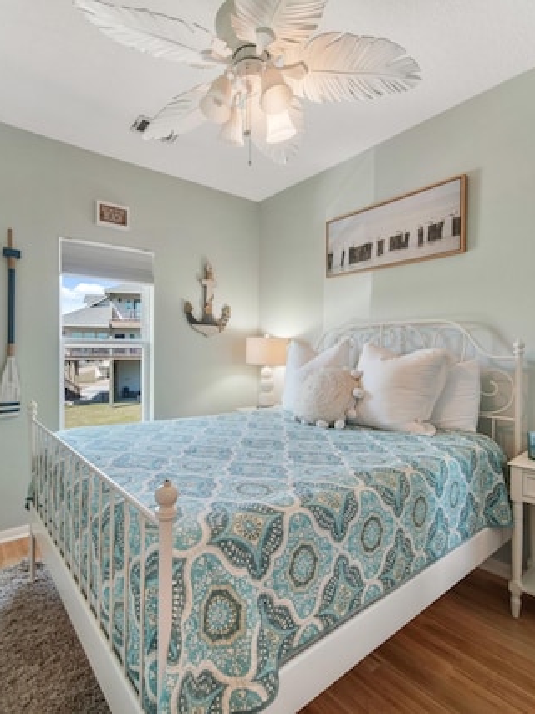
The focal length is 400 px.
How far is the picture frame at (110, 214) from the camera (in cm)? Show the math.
Endpoints: (95, 213), (129, 213)
Physical size ≈ 26.1 cm
Apparent size = 129 - 95 = 34 px
Depth = focal length * physical size / apparent size = 400 * 26.1 / 34 = 307.1 cm
